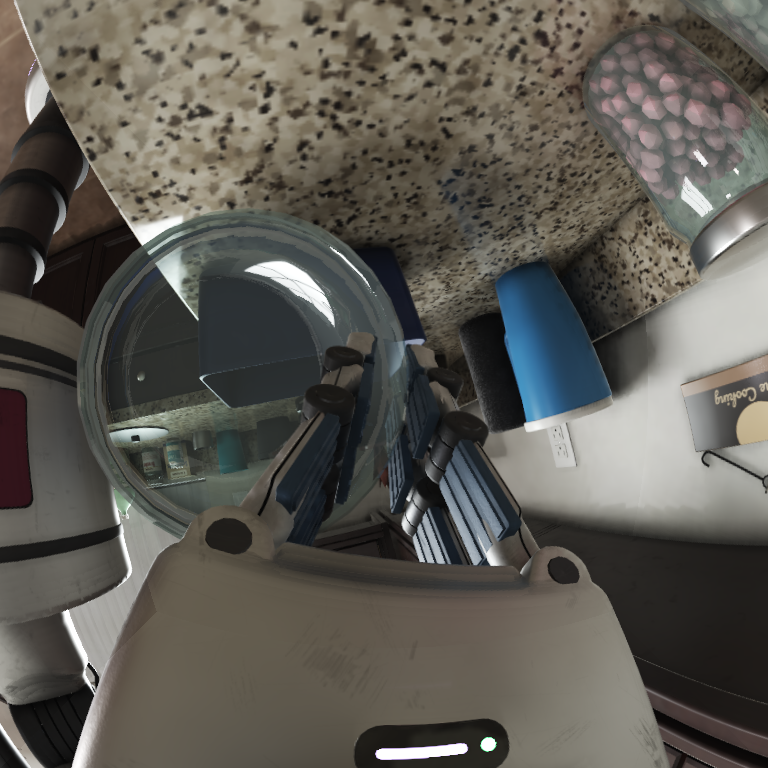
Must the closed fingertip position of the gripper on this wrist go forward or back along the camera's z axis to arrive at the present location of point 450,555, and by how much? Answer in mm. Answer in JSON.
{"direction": "back", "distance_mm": 62}

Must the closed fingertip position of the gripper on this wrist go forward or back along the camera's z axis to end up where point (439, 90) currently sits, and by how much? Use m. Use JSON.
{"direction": "forward", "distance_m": 0.030}

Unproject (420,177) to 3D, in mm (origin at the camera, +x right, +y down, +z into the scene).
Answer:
(34, -194, 274)

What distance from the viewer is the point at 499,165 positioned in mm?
269

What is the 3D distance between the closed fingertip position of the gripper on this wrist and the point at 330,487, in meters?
0.054

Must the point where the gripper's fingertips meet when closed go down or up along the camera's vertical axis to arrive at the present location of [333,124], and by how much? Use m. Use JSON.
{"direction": "up", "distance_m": 0.200}

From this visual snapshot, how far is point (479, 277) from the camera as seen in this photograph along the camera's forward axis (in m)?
0.518

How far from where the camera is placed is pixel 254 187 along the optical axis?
0.772 feet

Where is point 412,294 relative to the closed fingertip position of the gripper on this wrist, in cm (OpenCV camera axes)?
(4.7, -15.3, 38.0)

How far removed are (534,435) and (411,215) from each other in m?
0.642

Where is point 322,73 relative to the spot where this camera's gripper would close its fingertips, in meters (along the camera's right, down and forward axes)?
(-0.039, -0.209, 0.001)

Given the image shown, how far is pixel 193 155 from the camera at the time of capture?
0.180 meters

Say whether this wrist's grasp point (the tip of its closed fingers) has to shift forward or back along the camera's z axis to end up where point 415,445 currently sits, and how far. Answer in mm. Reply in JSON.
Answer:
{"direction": "back", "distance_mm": 40}

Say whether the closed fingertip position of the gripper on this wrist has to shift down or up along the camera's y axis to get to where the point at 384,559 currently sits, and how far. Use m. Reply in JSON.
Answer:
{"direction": "down", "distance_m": 0.023}

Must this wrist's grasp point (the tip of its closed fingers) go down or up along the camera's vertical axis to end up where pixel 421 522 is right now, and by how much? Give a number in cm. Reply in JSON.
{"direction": "down", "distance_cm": 3.8}

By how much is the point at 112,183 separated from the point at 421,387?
0.275m

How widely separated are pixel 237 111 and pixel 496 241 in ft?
1.182

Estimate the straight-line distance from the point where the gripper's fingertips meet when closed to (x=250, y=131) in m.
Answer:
0.213

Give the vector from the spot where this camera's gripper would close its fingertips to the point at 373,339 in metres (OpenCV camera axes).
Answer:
(-0.004, -0.028, -0.001)

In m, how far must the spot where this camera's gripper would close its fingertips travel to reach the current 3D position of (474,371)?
0.595
